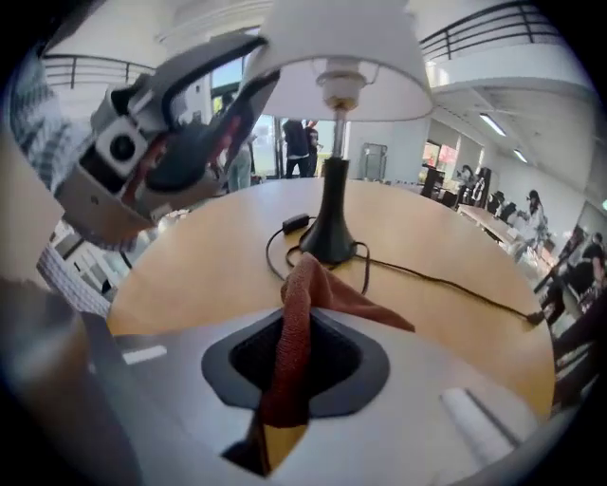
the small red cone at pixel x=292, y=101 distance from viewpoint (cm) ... Not in frame
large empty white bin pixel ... Large empty white bin not visible
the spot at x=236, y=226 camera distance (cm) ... 28.3
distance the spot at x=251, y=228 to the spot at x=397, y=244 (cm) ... 27.2
